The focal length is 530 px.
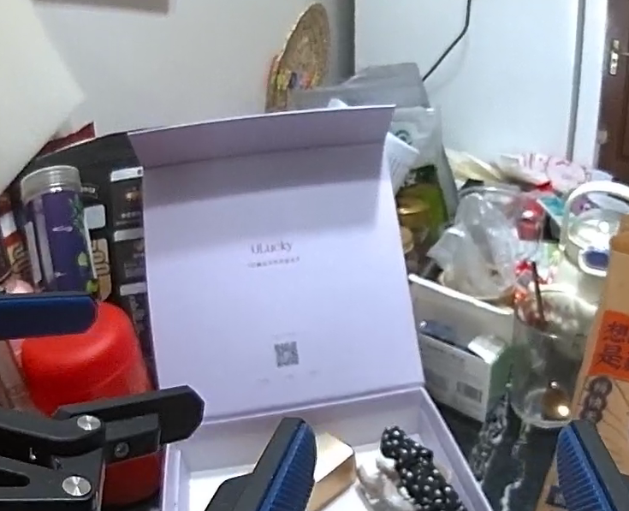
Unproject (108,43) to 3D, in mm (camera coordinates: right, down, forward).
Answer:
(-270, -261, 590)

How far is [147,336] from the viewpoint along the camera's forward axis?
46.9 cm

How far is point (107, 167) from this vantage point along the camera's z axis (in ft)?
1.523

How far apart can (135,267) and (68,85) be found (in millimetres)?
230

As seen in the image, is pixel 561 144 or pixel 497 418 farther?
pixel 561 144

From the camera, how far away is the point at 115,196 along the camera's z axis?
1.524 feet

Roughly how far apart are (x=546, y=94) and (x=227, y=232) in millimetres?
751

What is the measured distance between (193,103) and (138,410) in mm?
689

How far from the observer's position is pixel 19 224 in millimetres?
470

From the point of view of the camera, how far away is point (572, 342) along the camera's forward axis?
45.8cm

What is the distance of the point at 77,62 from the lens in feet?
1.807

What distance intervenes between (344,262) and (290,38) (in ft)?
1.116

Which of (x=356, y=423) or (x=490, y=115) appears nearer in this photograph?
(x=356, y=423)

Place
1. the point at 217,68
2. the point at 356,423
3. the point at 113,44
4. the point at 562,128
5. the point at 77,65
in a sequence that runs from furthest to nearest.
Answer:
the point at 562,128 → the point at 217,68 → the point at 113,44 → the point at 77,65 → the point at 356,423

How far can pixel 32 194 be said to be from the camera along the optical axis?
1.356ft

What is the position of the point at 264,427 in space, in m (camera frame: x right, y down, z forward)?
(-0.045, 0.141, 0.423)

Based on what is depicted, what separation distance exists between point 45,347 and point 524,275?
46.0 centimetres

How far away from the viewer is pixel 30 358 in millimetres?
355

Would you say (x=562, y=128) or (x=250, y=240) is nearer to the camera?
(x=250, y=240)

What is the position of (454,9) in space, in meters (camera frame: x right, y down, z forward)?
(0.248, -0.480, 0.916)

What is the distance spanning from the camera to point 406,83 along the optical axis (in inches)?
23.48

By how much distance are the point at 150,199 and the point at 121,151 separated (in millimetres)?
59

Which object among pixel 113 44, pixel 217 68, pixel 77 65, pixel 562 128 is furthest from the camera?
pixel 562 128
